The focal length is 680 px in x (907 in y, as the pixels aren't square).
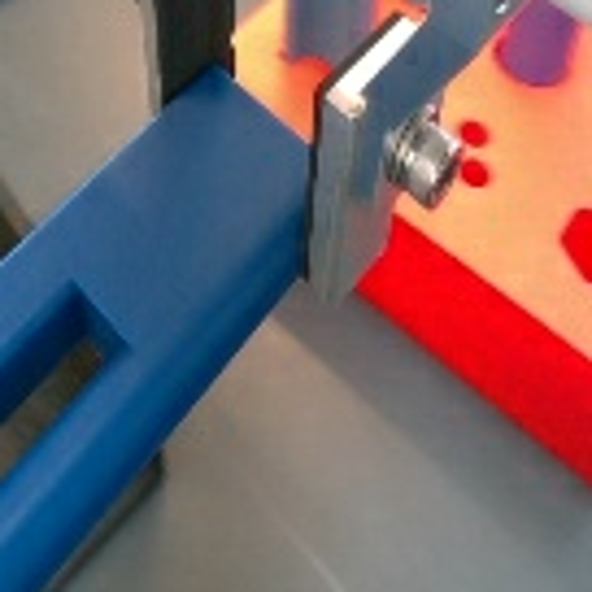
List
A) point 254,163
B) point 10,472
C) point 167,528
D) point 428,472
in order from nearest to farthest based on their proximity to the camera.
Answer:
point 10,472
point 254,163
point 167,528
point 428,472

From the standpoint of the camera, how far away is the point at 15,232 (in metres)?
0.267

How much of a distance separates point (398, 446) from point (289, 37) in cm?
15.4

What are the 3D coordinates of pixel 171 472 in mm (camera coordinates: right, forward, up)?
(-52, 281, -56)

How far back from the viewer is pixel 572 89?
339 millimetres

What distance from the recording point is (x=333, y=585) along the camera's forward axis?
0.263m

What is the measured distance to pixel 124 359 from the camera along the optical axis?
121mm

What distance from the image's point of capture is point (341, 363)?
314mm

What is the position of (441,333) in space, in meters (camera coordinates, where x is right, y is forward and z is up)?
(0.064, 0.307, -0.012)

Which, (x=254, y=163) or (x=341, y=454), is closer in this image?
(x=254, y=163)

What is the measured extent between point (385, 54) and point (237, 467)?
7.60 inches

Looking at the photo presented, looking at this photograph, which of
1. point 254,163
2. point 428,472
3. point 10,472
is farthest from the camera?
point 428,472

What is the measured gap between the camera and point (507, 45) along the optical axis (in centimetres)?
33.8

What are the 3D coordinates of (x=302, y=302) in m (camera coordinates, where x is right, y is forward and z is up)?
(0.003, 0.329, -0.002)

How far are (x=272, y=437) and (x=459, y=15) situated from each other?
20.0 cm

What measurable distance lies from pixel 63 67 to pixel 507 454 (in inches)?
11.83

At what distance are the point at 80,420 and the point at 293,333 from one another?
0.209 m

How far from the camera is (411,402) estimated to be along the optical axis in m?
0.306

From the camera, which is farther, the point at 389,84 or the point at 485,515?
the point at 485,515

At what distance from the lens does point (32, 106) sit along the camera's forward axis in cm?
38.8

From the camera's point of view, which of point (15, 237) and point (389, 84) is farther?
point (15, 237)

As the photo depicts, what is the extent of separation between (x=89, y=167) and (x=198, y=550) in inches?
7.06

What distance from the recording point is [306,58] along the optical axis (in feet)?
1.108
